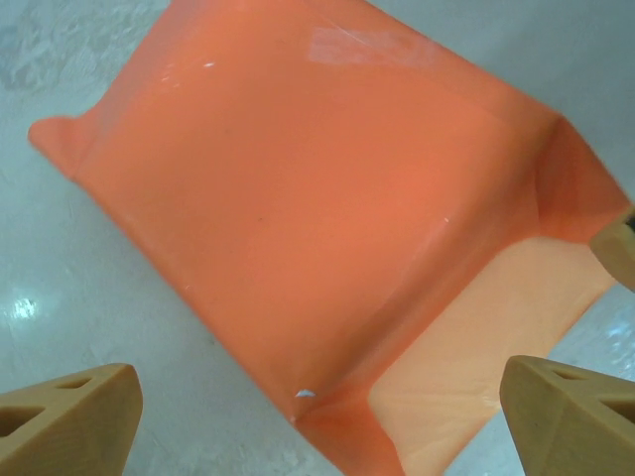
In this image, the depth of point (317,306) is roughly 5.8 inches.
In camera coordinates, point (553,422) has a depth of 2.9 inches.
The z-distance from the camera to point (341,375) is 5.8 inches.
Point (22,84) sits 11.9 inches from the camera.
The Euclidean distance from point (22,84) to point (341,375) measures 13.2 inches.
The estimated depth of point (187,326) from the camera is 9.0 inches.
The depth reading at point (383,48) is 6.6 inches.
